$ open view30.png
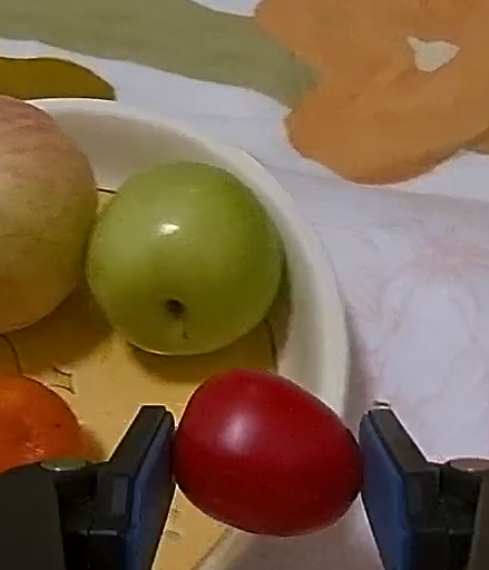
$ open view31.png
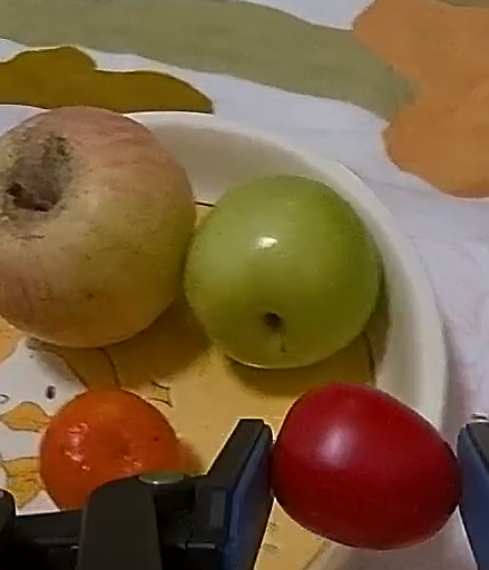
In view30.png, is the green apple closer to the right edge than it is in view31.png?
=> no
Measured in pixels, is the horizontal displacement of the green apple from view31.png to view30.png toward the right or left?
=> left
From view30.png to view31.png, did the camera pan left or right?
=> left
